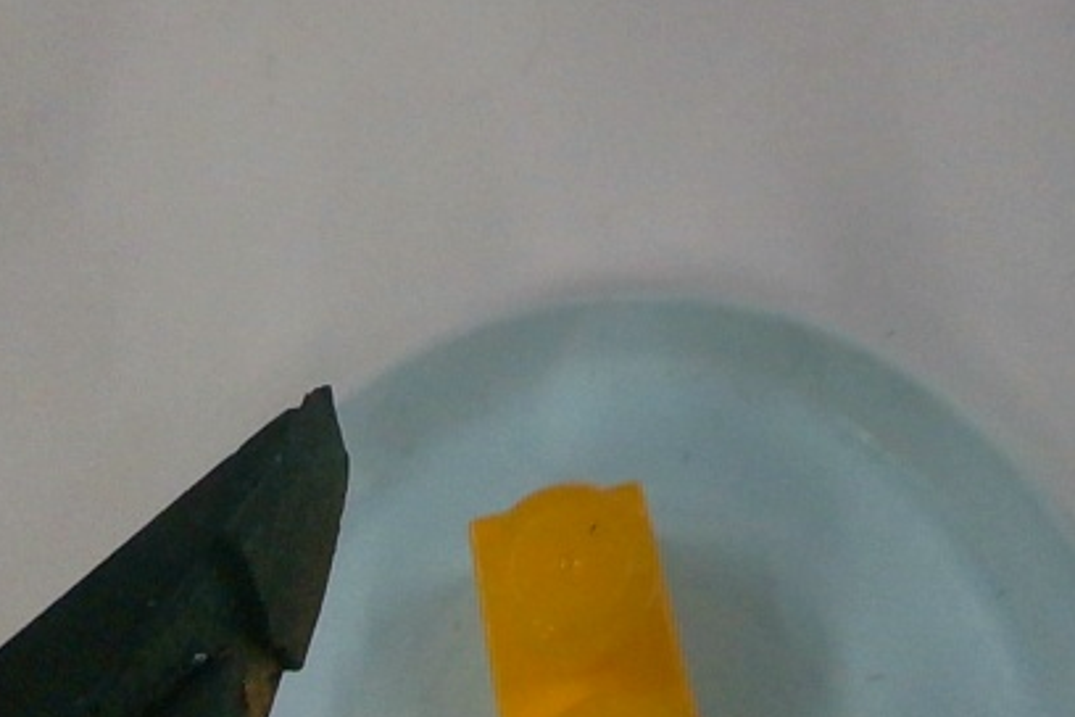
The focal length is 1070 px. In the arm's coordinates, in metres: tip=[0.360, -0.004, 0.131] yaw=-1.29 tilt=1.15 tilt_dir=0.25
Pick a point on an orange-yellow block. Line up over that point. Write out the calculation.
Orange-yellow block: pixel (594, 644)
Going straight down, the gripper lands at: (704, 709)
Error right in the picture ≈ -0.019 m
Error up in the picture ≈ -0.001 m
Picture right, in the arm's axes = (cos(yaw), sin(yaw)) = (cos(-1.29), sin(-1.29)) = (0.277, -0.961)
Picture up, in the arm's axes = (-sin(yaw), cos(yaw)) = (0.961, 0.277)
Move = error right * picture right + error up * picture up = -0.019 * (0.277, -0.961) + (-0.001) * (0.961, 0.277) = (-0.006, 0.018) m
Target = tip + move = (0.360, -0.004) + (-0.006, 0.018) = (0.354, 0.014) m
Length of the move = sqrt((-0.006)^2 + 0.018^2) = 0.019 m
Lined up before moving (within 0.02 m)? 0.019 < 0.02, so yes
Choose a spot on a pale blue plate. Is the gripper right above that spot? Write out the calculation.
Pale blue plate: pixel (923, 475)
Going straight down, the gripper lands at: (704, 709)
Error right in the picture ≈ 0.047 m
Error up in the picture ≈ 0.043 m
Picture right, in the arm's axes = (cos(yaw), sin(yaw)) = (cos(-1.29), sin(-1.29)) = (0.277, -0.961)
Picture up, in the arm's axes = (-sin(yaw), cos(yaw)) = (0.961, 0.277)
Move = error right * picture right + error up * picture up = 0.047 * (0.277, -0.961) + 0.043 * (0.961, 0.277) = (0.054, -0.033) m
Target = tip + move = (0.360, -0.004) + (0.054, -0.033) = (0.414, -0.037) m
Length of the move = sqrt(0.054^2 + (-0.033)^2) = 0.063 m
Lined up (within 0.02 m)? 0.063 >= 0.02, so no
